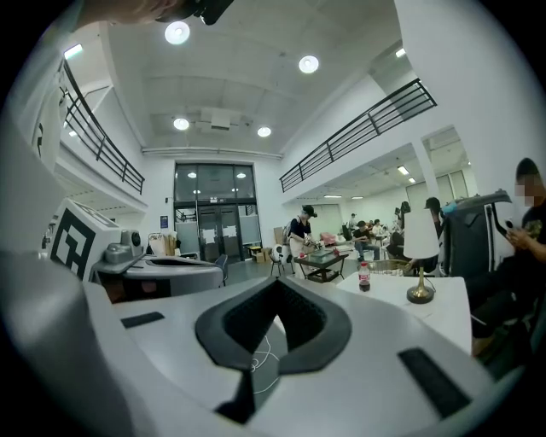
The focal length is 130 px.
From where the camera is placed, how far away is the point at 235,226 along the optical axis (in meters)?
5.502

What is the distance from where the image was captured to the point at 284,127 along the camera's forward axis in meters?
4.967

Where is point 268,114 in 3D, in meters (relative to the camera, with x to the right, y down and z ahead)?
(-0.302, -3.927, 4.233)

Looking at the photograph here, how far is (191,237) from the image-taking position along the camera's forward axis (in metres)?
4.568

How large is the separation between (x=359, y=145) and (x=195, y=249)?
6.581 metres

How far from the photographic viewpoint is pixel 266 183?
6.151 m

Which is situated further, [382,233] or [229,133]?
[229,133]

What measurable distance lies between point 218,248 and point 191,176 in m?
3.437

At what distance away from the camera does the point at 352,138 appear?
2.926 metres

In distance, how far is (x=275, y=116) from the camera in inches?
170.58

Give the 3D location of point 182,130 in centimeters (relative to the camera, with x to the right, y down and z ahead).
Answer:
(-374.5, -342.2, 389.0)

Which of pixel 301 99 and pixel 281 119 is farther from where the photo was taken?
pixel 281 119

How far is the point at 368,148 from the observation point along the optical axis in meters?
2.479

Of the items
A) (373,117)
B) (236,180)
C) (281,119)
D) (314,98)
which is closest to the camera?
(373,117)

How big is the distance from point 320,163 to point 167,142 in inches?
250.64

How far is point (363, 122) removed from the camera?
2.513 metres

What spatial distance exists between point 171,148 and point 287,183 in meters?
5.354

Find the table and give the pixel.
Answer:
(410,311)
